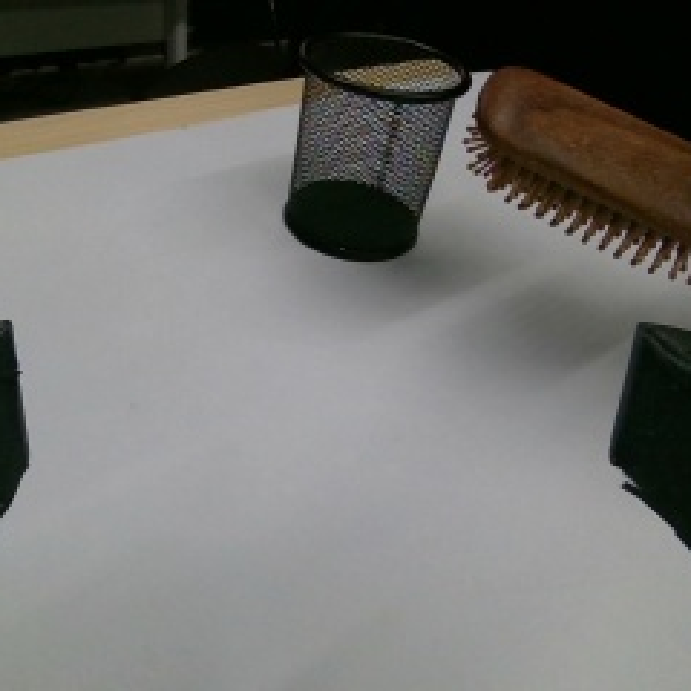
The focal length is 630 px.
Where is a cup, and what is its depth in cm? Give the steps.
Position in the image: (344, 226)
Endpoints: (323, 252), (394, 39)
Size in pixels = √((394 - 323)² + (252 - 39)²) = 225 px
Actual size ≈ 12.7 cm
Distance from the camera = focal length × actual size / size in pixels = 630 × 12.7 / 225 = 35.6 cm
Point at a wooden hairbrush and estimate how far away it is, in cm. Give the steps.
Position in the image: (608, 177)
Endpoints: (607, 249), (663, 129)
Size in pixels = √((663 - 607)² + (249 - 129)²) = 132 px
Actual size ≈ 5.5 cm
Distance from the camera = focal length × actual size / size in pixels = 630 × 5.5 / 132 = 26.2 cm
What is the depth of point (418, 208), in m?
0.353
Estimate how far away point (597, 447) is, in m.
0.275
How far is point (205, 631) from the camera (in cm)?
19.8
